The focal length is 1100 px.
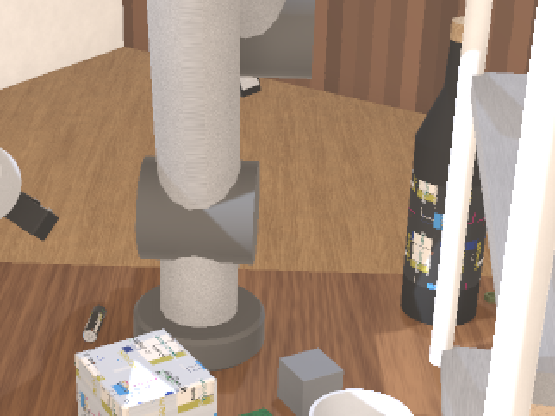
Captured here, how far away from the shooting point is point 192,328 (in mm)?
1034

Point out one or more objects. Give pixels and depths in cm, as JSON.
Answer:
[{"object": "block", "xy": [307, 380], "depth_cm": 95.4}]

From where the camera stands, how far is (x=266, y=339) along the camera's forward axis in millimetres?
1090

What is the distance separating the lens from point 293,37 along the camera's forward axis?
0.95 meters

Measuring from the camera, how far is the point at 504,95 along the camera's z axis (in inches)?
35.22

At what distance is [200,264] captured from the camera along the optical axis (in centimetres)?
101.0

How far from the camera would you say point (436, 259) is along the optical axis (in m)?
1.10

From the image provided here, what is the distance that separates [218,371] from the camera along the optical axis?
1.03 m
